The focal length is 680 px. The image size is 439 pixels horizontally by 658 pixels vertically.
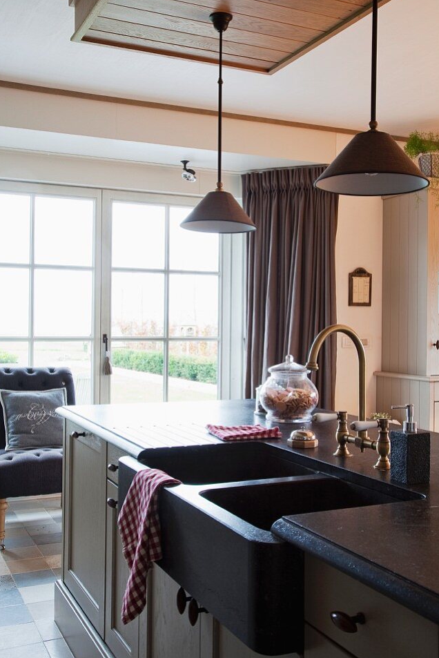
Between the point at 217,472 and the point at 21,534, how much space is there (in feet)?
7.33

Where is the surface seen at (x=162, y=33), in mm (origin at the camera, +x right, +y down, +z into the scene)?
(-223, -1158, 2630)

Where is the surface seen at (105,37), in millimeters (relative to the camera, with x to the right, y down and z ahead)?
(-458, -1168, 2688)

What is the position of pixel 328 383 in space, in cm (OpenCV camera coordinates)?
(74, 37, 464)

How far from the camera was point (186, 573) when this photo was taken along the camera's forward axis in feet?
4.95

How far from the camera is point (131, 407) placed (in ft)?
9.53

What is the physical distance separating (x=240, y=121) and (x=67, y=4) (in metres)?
1.68

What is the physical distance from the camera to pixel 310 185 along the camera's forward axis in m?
4.63

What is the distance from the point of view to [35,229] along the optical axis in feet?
14.8

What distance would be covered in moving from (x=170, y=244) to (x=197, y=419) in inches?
95.4

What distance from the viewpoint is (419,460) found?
161 cm

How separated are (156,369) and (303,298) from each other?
116 centimetres

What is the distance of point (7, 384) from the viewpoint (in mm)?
4193

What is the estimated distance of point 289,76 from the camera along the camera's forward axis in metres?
3.54

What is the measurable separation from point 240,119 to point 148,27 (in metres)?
1.73

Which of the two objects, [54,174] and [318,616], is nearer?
[318,616]

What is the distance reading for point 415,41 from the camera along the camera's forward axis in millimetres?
3108

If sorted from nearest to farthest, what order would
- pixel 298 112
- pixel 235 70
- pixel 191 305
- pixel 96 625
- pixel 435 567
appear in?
pixel 435 567
pixel 96 625
pixel 235 70
pixel 298 112
pixel 191 305

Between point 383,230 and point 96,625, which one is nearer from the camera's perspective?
point 96,625

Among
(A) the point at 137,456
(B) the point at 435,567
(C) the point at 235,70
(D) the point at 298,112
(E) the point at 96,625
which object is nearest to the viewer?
(B) the point at 435,567

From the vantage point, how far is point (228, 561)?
1319 mm

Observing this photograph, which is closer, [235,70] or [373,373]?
[235,70]

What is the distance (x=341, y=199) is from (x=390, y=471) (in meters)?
3.30
